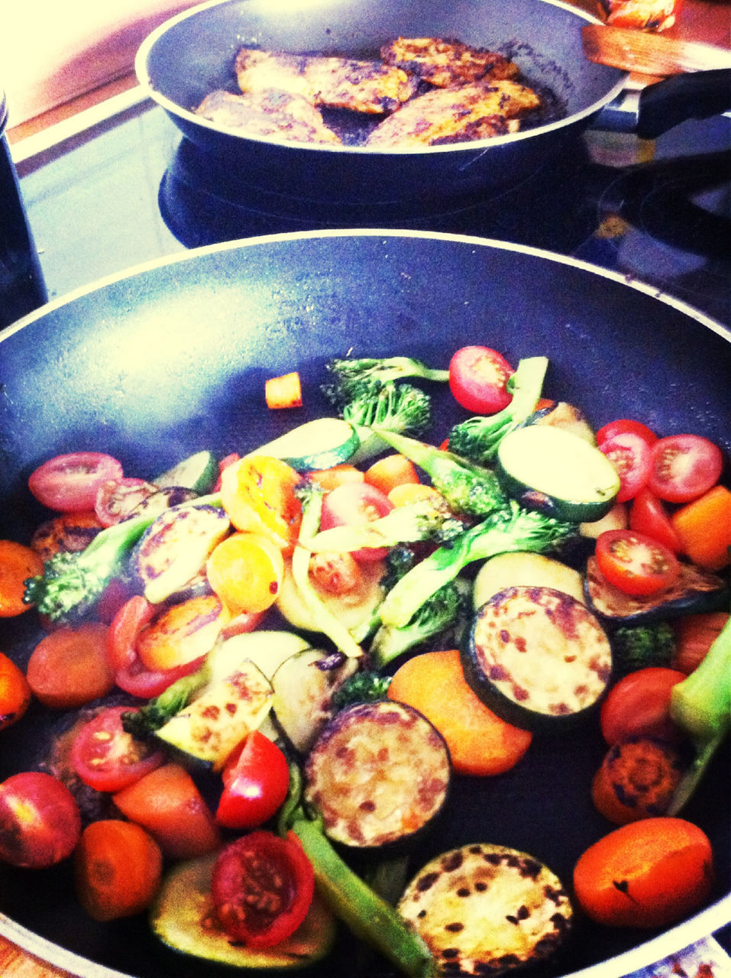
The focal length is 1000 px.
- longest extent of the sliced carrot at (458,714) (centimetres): 4.7
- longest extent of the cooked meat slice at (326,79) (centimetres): 9.5
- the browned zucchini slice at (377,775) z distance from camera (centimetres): 29.1
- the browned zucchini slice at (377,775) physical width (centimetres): 4.5
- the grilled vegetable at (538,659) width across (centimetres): 4.6
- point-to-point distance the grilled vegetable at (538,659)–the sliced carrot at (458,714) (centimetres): 3.1
